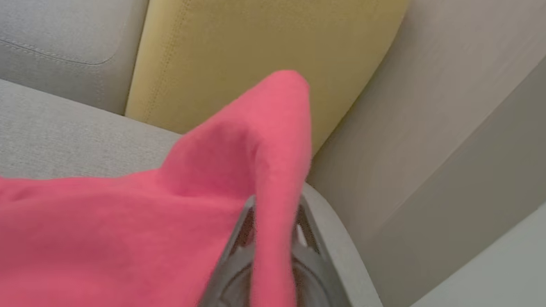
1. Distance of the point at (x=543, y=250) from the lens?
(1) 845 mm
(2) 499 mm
(2) 499 mm
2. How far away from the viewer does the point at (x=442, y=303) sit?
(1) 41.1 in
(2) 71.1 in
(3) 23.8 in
(3) 23.8 in
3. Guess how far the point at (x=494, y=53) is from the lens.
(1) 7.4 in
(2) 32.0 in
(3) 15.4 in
(3) 15.4 in
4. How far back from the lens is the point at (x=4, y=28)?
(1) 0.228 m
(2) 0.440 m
(2) 0.440 m
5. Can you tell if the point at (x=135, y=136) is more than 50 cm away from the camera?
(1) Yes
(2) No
(2) No
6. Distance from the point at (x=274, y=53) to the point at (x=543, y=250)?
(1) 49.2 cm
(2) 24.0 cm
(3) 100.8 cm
(1) 49.2 cm
